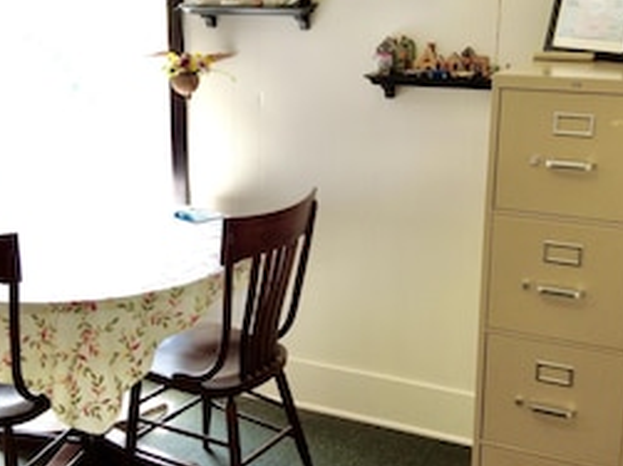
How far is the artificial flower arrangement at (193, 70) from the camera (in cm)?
320.5
